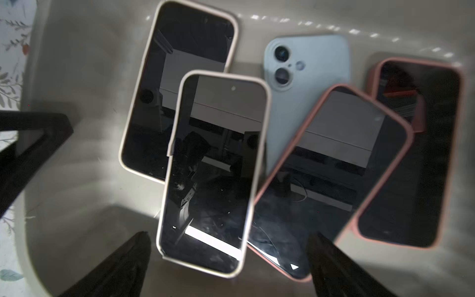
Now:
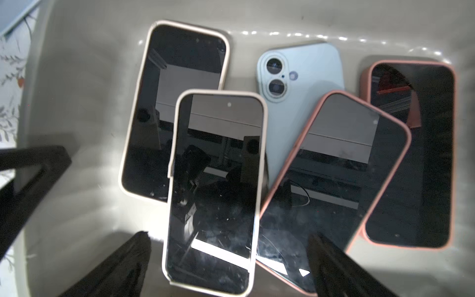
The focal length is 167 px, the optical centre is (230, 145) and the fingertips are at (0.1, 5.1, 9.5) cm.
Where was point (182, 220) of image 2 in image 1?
[178, 205]
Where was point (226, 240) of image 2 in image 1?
[220, 222]
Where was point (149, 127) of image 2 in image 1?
[151, 109]
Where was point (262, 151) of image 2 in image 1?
[262, 138]
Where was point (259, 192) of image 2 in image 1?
[256, 180]
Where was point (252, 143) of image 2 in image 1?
[253, 138]
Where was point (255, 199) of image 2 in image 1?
[251, 186]
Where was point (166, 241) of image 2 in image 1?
[162, 218]
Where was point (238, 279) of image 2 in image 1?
[228, 259]
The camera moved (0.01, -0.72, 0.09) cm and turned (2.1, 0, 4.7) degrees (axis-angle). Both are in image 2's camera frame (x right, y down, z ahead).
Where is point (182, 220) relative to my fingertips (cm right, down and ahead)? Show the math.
In image 1: (178, 205)
Lens distortion: small, but non-square pixels can throw off triangulation
Depth ≈ 13.9 cm
Right of the camera ≈ -4.0 cm
Down from the camera ≈ 5.8 cm
Offset = (right, down, depth) − fingertips = (-4.0, 5.8, 13.9) − (0.1, 5.1, 9.5) = (-4.1, 0.7, 4.4) cm
Between the fingers? no
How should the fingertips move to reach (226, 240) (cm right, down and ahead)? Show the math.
In image 1: (220, 222)
Lens distortion: small
Corrected for the turn = (220, 222) rotated by (-2.1, 0, -4.7) degrees = (227, 230)
Shift in y = 230 − 240 = -10 px
Pixels from centre = 230 − 145 = 85 px
Depth = (focal length × move down − pixels from centre × move ahead) / shift = (167 × (-0.72) − 85 × 0.09) / (-10) = (-120.24 − 7.65) / (-10) = -127.89 / (-10) = 12.8 cm
Right of the camera ≈ -0.3 cm
Down from the camera ≈ 6.8 cm
Offset = (right, down, depth) − fingertips = (-0.3, 6.8, 12.8) − (0.1, 5.1, 9.5) = (-0.4, 1.7, 3.3) cm
Between the fingers? no
